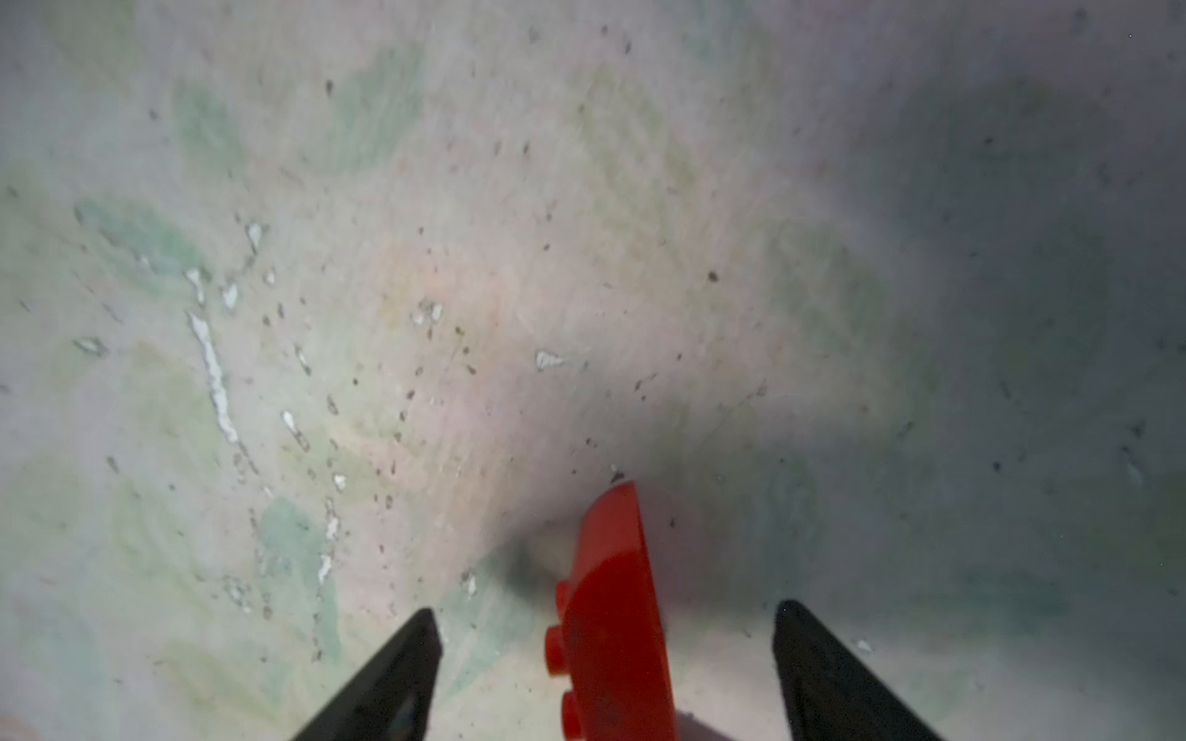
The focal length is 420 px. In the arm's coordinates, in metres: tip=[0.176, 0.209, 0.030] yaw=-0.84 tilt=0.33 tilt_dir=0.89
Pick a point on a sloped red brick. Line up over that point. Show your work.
Sloped red brick: pixel (614, 641)
Spot straight below the gripper: (599, 620)
Gap right in the picture ≈ 0.003 m
Gap up in the picture ≈ 0.004 m
Picture right, in the arm's axes = (cos(yaw), sin(yaw)) = (cos(-0.84), sin(-0.84)) = (0.667, -0.745)
Picture up, in the arm's axes = (-sin(yaw), cos(yaw)) = (0.745, 0.667)
Move = gap right * picture right + gap up * picture up = 0.003 * (0.667, -0.745) + 0.004 * (0.745, 0.667) = (0.005, 0.000) m
Target = tip + move = (0.176, 0.209) + (0.005, 0.000) = (0.181, 0.209) m
Length of the move = sqrt(0.005^2 + 0.000^2) = 0.005 m
Lined up to begin with (within 0.02 m)? 0.005 < 0.02, so yes
